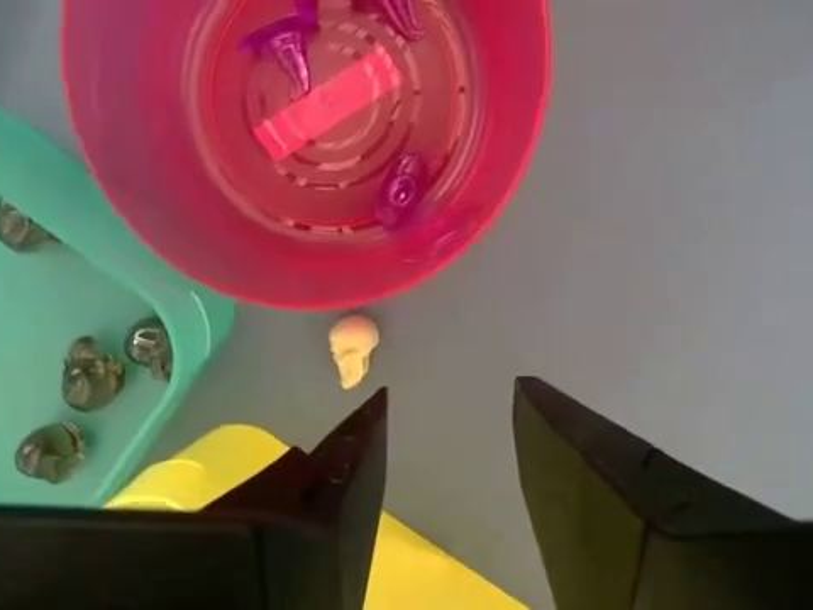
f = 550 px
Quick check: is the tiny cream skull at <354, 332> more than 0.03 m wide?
No.
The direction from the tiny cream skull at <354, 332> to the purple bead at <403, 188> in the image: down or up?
up
